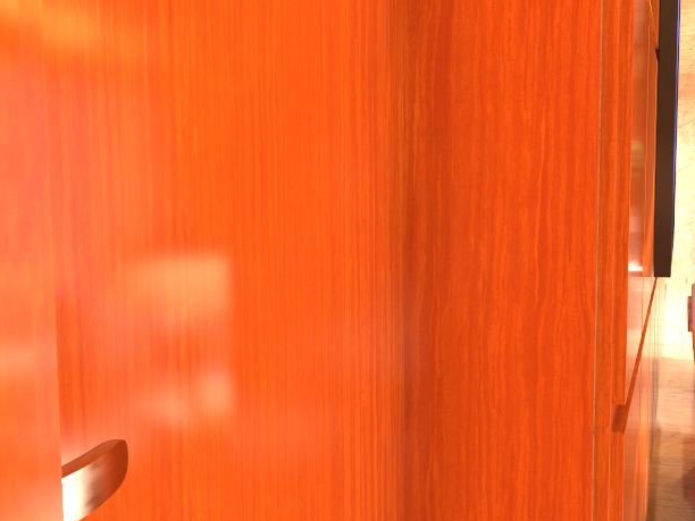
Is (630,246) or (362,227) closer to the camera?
(362,227)

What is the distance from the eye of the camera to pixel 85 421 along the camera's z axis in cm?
81

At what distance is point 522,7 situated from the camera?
1.63 metres

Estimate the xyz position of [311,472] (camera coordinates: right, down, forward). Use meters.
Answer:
(-0.05, 0.28, 1.31)

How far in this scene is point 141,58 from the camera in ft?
2.90

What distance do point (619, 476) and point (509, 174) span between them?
1.83 ft

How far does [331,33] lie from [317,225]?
261 millimetres

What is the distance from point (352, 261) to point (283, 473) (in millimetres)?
365

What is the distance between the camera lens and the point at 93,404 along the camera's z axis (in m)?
0.82

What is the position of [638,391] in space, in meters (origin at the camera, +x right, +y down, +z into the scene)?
(0.69, 0.31, 2.35)

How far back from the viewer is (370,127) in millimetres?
1534

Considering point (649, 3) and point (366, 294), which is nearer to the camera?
point (366, 294)

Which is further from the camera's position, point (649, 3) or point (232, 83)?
point (649, 3)

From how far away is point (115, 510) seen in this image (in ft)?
2.80

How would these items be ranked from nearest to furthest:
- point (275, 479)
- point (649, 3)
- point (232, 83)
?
point (232, 83), point (275, 479), point (649, 3)

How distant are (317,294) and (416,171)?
1.53ft

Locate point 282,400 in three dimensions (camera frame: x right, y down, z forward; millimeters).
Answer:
(-79, 169, 1212)

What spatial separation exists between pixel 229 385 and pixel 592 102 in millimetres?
844

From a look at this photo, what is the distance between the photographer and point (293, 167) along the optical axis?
1233mm

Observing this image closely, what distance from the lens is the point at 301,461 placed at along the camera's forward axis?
4.19 feet

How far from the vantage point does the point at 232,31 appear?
1.06m

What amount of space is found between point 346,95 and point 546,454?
2.31 ft

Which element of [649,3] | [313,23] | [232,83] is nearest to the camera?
[232,83]
